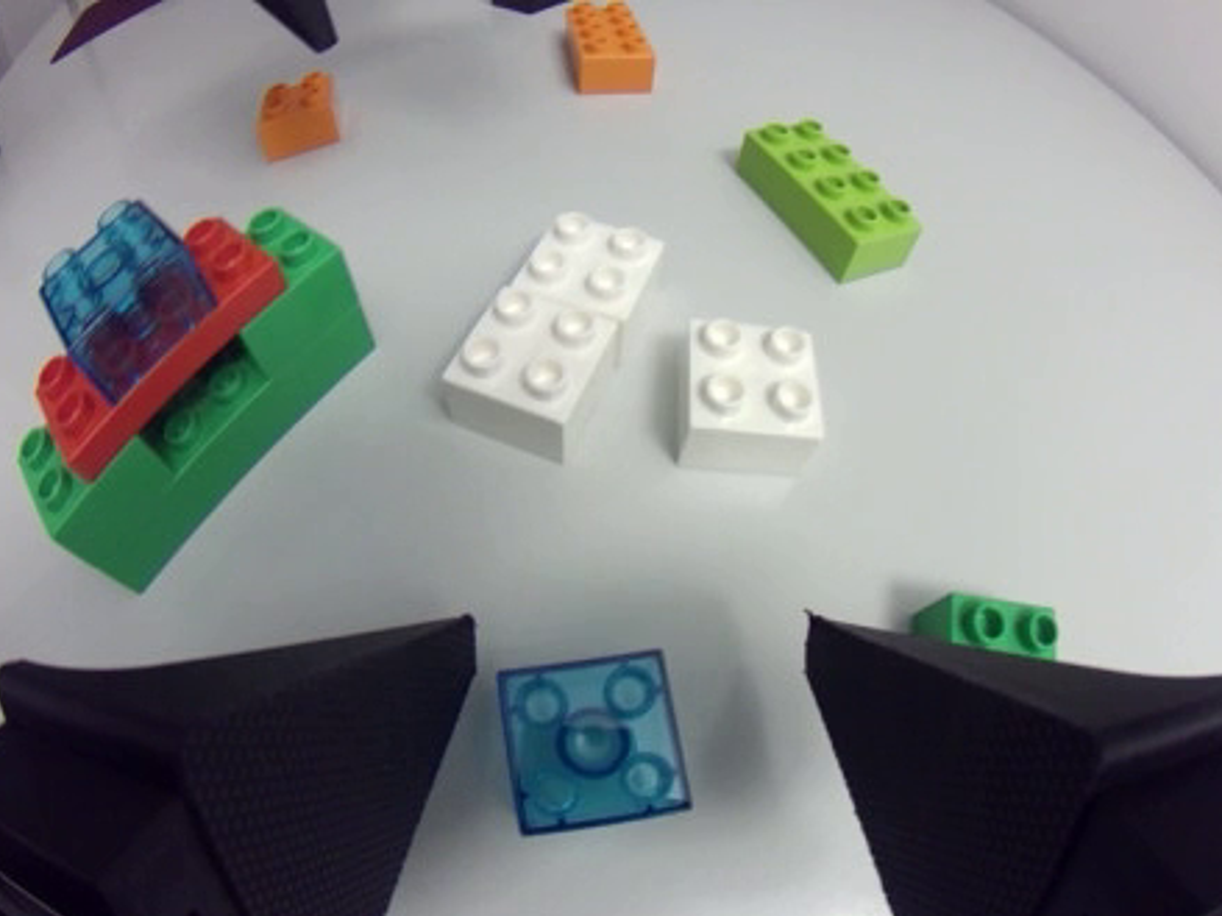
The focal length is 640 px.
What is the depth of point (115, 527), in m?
0.104
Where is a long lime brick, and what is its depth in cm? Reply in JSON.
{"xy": [855, 224], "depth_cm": 17.7}
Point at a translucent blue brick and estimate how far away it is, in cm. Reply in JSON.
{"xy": [597, 764], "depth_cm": 10.4}
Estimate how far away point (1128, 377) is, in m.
0.194
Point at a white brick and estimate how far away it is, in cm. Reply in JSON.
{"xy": [750, 402], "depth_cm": 14.2}
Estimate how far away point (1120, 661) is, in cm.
14.0
